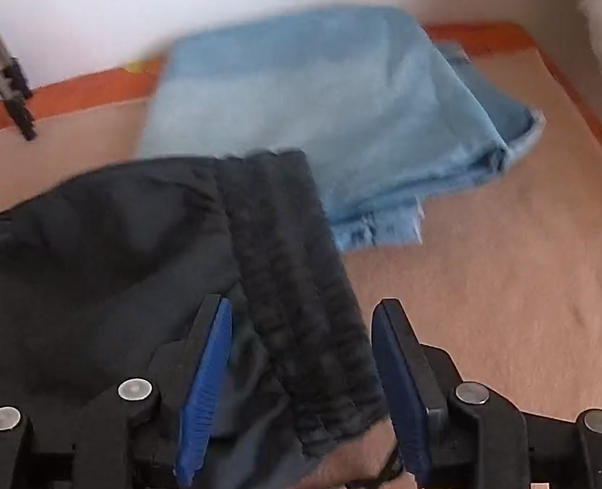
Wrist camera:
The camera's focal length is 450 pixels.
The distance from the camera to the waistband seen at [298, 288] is 8 inches.
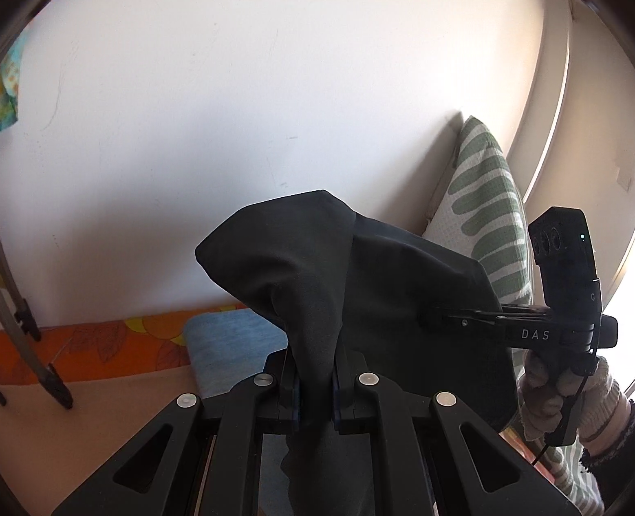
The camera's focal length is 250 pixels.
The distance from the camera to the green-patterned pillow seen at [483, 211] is 15 inches.
